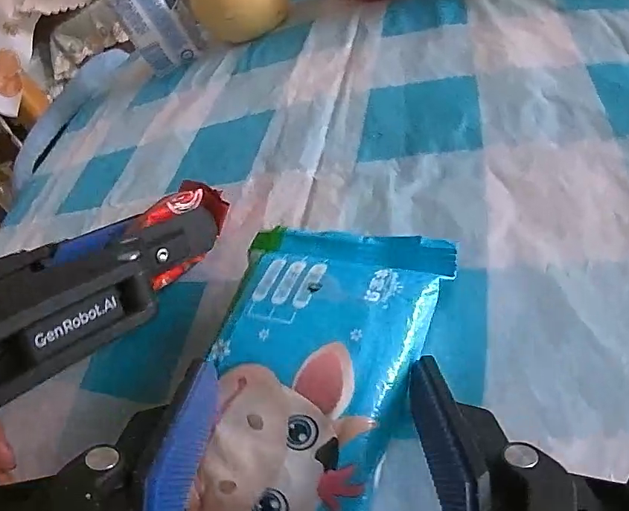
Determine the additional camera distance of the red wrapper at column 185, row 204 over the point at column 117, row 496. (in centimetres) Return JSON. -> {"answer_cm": 11.5}
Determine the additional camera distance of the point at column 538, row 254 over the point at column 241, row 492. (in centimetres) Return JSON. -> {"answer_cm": 3.2}
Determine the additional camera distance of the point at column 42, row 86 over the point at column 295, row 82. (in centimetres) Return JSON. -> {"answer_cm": 95.3}
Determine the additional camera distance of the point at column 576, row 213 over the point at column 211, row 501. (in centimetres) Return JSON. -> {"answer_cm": 3.3}
